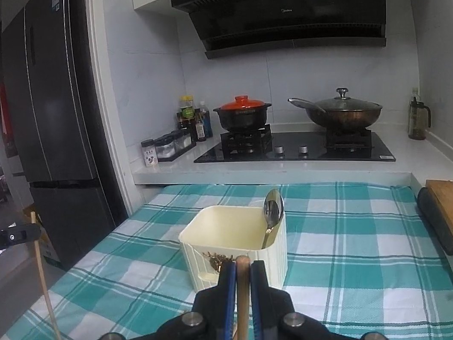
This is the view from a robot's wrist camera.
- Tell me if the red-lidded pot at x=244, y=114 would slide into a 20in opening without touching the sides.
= yes
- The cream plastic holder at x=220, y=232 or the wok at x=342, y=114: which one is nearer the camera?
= cream plastic holder
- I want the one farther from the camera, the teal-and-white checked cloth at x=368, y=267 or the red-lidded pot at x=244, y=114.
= red-lidded pot
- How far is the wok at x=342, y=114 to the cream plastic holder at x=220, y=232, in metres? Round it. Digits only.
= 0.62
